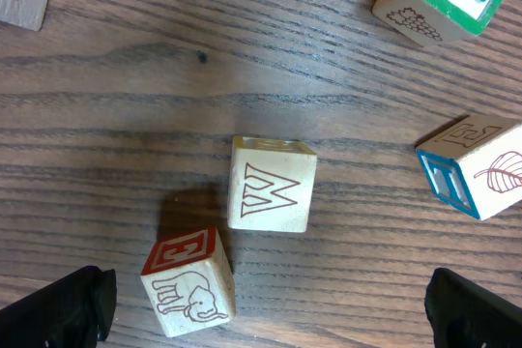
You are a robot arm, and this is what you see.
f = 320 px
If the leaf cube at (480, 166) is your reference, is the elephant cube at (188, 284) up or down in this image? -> down
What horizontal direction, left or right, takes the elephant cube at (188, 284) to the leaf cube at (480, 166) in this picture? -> right
